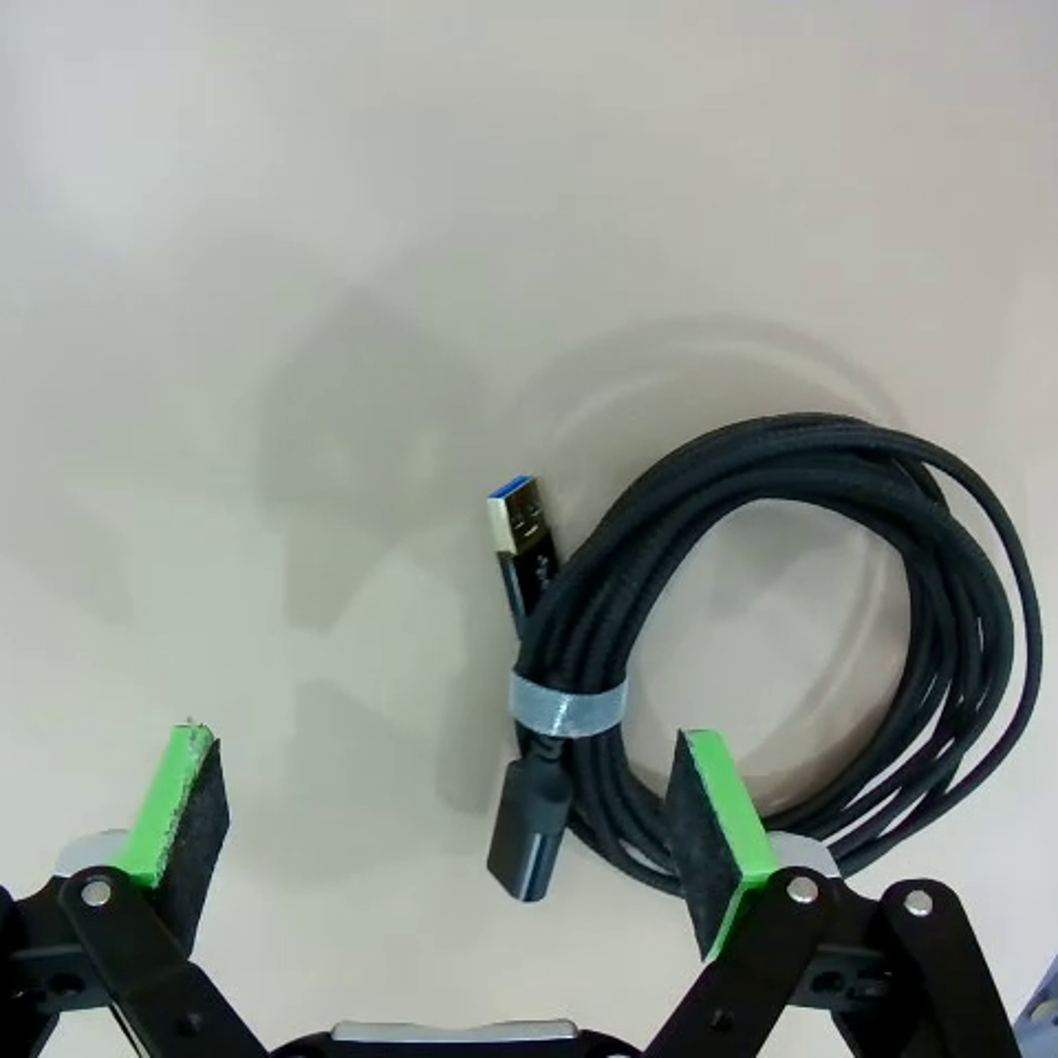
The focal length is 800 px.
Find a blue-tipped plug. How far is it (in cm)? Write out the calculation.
Location: (519, 530)
Edges: (509, 483), (537, 599)
Size in pixels = √((537 - 509)² + (599 - 483)²) = 119 px
True size ≈ 2.5 cm
Distance = focal length × true size / size in pixels = 800 × 2.5 / 119 = 16.8 cm
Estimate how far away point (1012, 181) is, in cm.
14.2
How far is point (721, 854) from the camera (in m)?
0.10
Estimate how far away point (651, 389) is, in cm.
16.0
